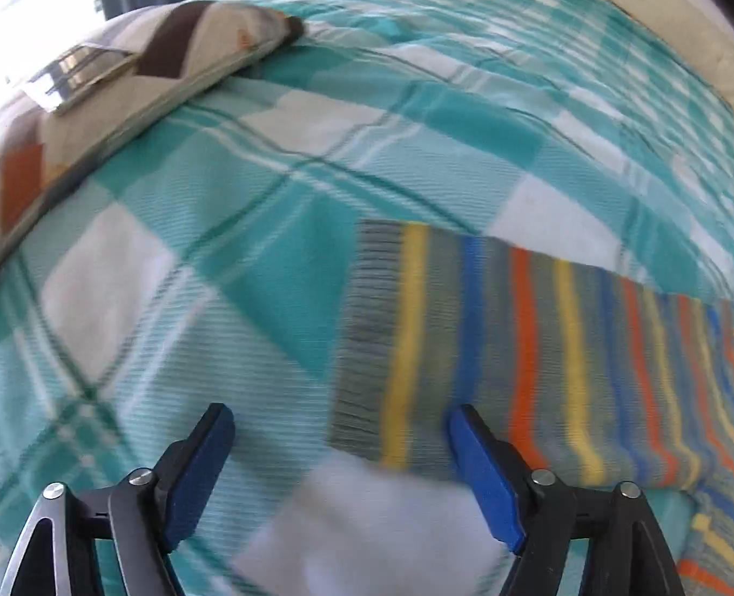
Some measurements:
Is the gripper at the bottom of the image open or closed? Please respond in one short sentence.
The gripper is open.
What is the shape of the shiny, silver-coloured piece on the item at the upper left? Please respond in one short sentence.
The shiny, silver-coloured piece is roughly rectangular.
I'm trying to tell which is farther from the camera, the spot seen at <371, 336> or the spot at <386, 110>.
the spot at <386, 110>
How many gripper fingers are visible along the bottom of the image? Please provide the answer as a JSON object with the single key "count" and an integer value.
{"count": 2}
